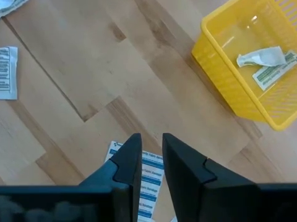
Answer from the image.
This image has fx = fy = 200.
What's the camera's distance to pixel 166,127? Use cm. Roughly 20.9 cm from the viewpoint.
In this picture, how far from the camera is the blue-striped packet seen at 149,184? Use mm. Roughly 200 mm from the viewpoint.
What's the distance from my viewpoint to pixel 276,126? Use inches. The camera is 6.6 in from pixel 276,126.
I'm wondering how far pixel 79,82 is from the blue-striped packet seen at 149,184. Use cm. Straight line: 12.3 cm.
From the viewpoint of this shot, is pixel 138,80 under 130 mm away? no
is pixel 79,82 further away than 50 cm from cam no
